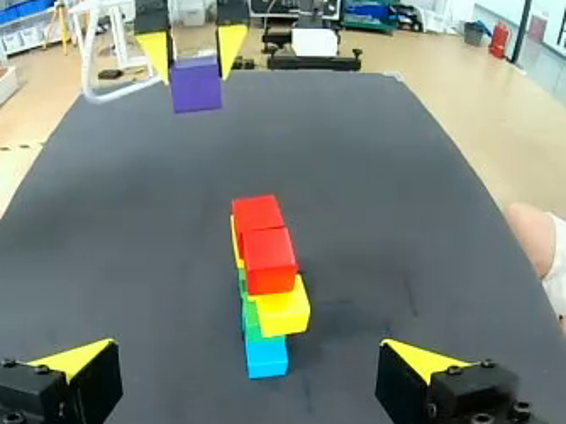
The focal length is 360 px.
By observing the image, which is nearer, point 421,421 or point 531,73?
point 421,421

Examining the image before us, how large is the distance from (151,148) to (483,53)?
4450mm

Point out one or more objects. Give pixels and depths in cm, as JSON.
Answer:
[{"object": "purple cube", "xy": [195, 83], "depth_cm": 21.0}]

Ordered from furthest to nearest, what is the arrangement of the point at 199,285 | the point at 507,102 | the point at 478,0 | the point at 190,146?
the point at 478,0 > the point at 507,102 > the point at 190,146 > the point at 199,285

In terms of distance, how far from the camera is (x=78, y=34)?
1990mm

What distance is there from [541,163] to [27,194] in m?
2.630

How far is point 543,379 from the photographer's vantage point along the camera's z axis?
0.834 ft

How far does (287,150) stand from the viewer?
49.9 centimetres

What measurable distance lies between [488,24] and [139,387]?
5277mm

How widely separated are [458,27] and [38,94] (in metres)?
4.947

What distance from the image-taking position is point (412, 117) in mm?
589

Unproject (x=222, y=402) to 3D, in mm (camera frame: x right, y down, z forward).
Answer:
(-46, 150, 251)

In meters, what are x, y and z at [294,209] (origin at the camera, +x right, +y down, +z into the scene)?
(0.013, -0.003, 0.414)

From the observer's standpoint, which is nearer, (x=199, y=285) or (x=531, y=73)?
(x=199, y=285)

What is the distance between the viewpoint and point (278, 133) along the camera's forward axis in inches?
20.91

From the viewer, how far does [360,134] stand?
21.13 inches

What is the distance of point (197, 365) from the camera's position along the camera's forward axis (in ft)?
0.895

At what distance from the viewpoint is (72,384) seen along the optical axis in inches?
2.63
